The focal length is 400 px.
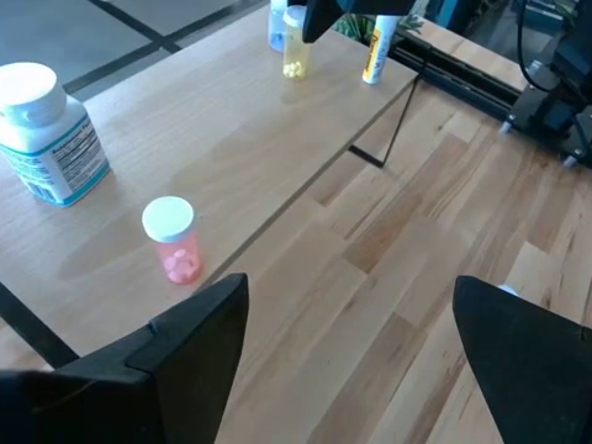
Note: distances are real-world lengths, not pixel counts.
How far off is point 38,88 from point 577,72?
1.984 feet

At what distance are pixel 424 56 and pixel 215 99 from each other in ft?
1.508

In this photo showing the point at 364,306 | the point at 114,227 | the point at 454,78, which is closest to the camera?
the point at 114,227

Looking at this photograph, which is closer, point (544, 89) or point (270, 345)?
point (270, 345)

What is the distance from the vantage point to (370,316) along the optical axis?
0.416m

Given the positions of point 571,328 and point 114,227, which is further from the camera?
point 114,227

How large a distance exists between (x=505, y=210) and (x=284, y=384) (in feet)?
1.191

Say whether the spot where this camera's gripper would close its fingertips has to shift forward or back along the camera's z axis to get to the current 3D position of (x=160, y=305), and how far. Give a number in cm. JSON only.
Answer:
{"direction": "forward", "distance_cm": 14.6}

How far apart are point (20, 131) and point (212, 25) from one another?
2.249 m

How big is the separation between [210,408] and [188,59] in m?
0.387

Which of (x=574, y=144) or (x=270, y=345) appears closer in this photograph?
(x=270, y=345)

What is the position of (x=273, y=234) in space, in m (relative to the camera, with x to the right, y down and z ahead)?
(-0.026, 0.015, 0.466)

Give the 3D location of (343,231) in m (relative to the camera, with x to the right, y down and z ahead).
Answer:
(0.057, 0.011, 0.475)

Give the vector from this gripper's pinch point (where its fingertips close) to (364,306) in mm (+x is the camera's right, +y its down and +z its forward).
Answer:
(56, 70, 314)

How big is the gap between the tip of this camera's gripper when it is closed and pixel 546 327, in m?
0.047

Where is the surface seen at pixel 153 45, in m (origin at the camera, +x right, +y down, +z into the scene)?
(-0.715, -0.892, 2.062)

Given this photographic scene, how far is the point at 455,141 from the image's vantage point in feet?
1.911

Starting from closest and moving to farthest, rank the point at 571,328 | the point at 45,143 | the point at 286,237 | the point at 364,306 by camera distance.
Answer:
the point at 571,328, the point at 45,143, the point at 364,306, the point at 286,237

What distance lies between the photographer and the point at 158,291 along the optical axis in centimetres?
25.9

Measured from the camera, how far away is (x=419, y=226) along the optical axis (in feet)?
1.602

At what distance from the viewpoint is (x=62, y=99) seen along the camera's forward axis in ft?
0.809

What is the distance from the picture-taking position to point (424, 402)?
370mm

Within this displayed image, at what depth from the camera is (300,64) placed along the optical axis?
394mm

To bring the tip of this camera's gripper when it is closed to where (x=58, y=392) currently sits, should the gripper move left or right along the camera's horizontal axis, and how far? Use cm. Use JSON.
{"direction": "left", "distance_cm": 4.1}

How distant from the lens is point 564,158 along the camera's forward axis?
22.80 inches

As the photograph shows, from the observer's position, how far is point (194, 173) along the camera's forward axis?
0.317 meters

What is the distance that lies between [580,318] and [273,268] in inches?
13.94
